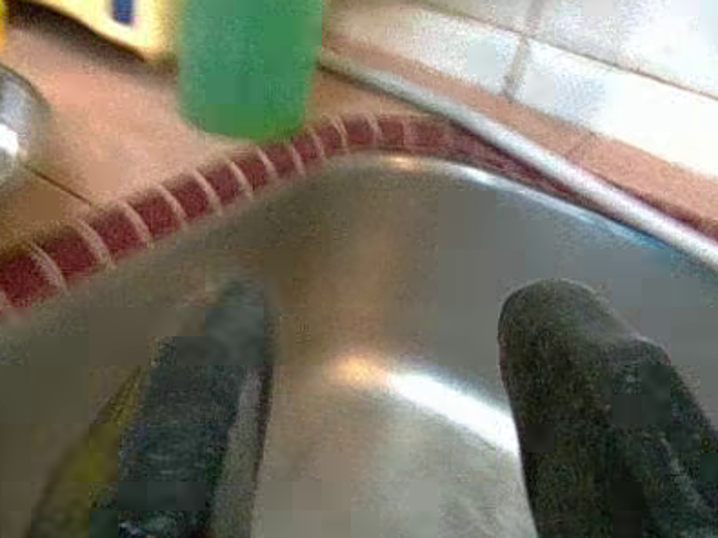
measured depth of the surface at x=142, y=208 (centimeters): 25.8
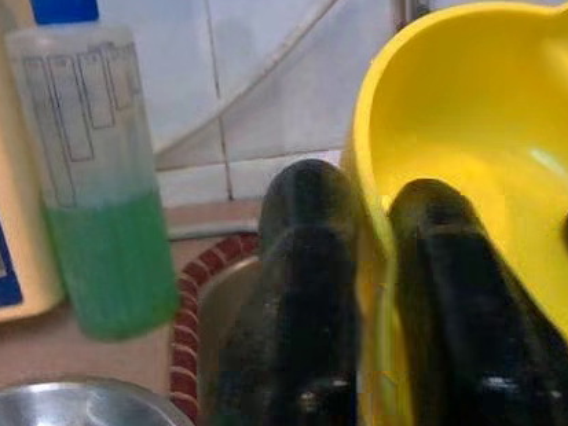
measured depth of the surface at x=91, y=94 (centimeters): 27.1
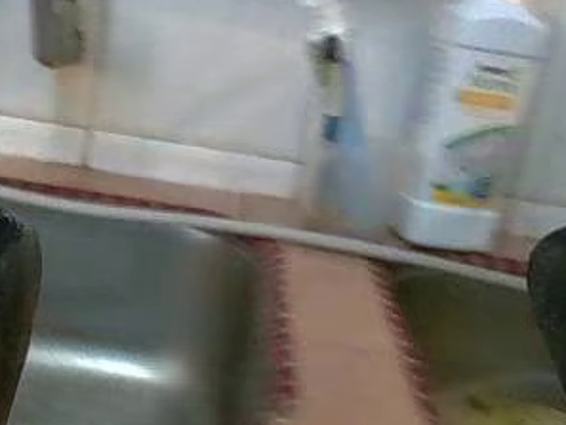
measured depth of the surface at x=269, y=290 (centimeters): 50.1
